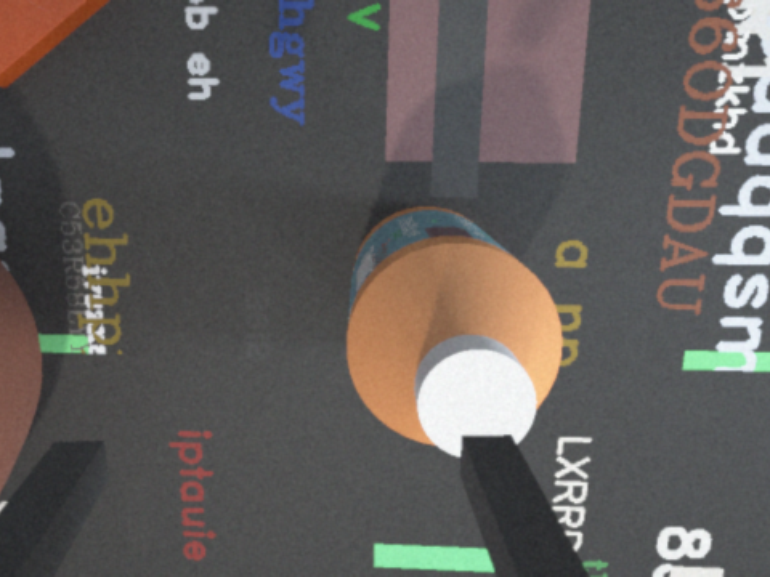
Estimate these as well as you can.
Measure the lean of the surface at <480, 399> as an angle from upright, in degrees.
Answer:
90
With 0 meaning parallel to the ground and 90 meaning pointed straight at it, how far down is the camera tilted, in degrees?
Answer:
77
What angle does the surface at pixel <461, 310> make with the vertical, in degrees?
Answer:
35
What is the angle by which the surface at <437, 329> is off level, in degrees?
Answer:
55
